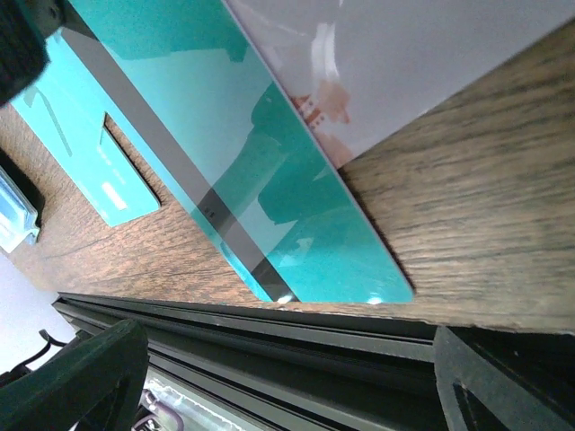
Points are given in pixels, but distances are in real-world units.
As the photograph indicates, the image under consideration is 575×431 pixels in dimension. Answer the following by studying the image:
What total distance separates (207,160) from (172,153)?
0.50 inches

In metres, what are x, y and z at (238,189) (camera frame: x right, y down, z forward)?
(-0.011, -0.006, 0.079)

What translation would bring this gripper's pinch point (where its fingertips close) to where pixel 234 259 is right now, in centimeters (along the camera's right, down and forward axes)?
(-1.6, -2.2, 0.7)

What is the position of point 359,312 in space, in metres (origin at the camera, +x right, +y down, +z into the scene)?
(0.017, 0.023, 0.081)

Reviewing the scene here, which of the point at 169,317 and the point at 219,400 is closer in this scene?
the point at 219,400

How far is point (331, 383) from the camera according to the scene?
0.133 metres

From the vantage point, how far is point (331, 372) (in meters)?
0.139

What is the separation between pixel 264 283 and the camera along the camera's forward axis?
3.93 inches

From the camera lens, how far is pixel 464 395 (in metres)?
0.082

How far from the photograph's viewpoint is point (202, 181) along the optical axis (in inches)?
3.38

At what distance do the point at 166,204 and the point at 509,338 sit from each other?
9.9cm

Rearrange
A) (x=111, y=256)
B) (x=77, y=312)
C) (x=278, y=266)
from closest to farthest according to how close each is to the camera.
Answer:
(x=278, y=266) → (x=111, y=256) → (x=77, y=312)

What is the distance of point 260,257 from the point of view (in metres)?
0.092

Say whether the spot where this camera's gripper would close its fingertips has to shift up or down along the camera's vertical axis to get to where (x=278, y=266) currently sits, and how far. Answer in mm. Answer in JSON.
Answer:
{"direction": "up", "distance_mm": 22}

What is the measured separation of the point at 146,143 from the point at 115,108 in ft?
0.038

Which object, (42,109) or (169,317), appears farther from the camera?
(169,317)

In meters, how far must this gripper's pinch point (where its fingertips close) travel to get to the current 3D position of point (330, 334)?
0.039

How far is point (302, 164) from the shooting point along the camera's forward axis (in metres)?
0.063

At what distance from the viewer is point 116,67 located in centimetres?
7.7

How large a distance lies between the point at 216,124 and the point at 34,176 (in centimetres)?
15.8

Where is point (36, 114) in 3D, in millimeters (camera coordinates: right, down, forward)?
(-88, -36, 122)

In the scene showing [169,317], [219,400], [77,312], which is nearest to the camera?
[219,400]

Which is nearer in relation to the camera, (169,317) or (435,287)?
(435,287)

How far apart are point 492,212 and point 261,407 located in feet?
0.550

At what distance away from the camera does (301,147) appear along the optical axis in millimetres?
60

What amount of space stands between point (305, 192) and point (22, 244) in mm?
413

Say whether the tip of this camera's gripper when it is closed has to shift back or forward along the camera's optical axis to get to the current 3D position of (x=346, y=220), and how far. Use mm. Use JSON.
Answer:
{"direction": "back", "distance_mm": 30}
